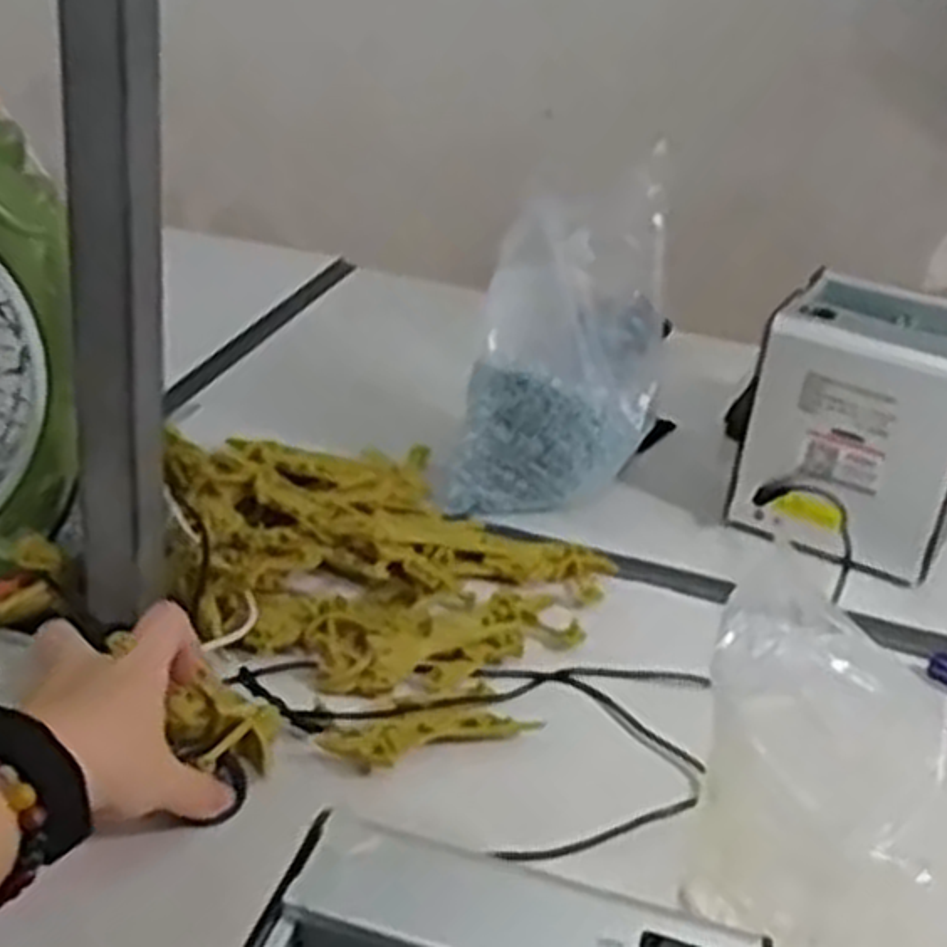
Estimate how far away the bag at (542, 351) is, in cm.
79.9
